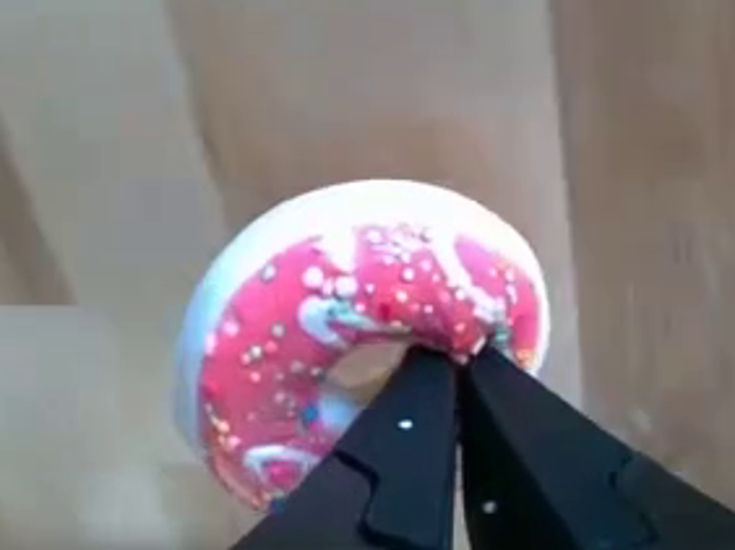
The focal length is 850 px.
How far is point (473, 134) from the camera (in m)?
0.116
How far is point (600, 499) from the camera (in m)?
0.066
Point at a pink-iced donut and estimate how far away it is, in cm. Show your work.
Position in the image: (379, 261)
Edges: (179, 402), (517, 233)
Apparent size = sqrt((517 - 179)**2 + (402 - 233)**2) = 378 px
Physical size ~ 4.9 cm
Depth = focal length * physical size / apparent size = 850 * 4.9 / 378 = 11.0 cm
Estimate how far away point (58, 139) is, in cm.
13.5
